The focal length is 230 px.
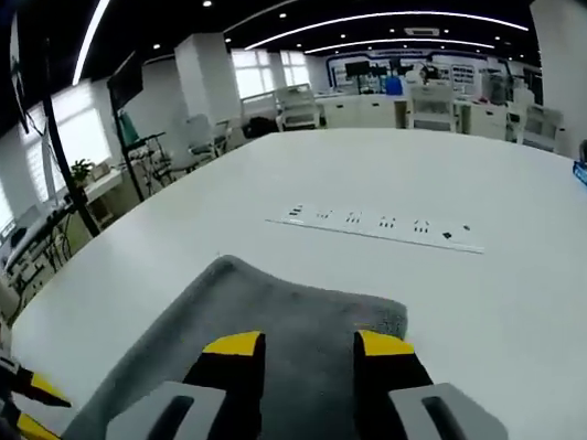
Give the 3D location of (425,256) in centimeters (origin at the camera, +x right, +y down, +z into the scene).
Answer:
(13.0, 3.5, 20.3)

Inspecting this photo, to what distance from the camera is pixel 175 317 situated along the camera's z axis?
175mm

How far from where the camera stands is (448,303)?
0.152 metres

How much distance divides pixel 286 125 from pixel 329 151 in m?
2.232

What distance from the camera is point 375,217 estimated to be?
0.277m

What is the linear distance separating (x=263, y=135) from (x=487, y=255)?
2461 mm

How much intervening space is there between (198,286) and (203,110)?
167.05 inches

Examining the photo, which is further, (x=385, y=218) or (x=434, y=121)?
(x=434, y=121)

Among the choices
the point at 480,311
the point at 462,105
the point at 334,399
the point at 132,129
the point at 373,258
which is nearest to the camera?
the point at 334,399

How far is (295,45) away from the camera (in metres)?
5.337

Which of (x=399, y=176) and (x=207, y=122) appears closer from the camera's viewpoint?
(x=399, y=176)

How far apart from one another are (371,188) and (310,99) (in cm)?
245.8

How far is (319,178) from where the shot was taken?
42.1cm

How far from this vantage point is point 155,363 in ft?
0.452

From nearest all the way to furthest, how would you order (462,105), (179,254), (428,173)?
(179,254) → (428,173) → (462,105)

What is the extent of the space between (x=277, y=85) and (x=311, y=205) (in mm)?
6300

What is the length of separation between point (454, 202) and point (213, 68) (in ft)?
14.831

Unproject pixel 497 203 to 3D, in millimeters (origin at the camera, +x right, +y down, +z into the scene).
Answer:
(297, -29, 246)

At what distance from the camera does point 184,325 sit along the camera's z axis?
169 mm

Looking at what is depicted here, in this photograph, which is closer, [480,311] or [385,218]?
[480,311]

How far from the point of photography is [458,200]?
0.900 feet

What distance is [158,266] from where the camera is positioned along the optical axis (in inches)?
11.00

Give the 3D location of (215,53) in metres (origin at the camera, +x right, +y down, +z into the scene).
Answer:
(-1.479, -3.138, 3.400)
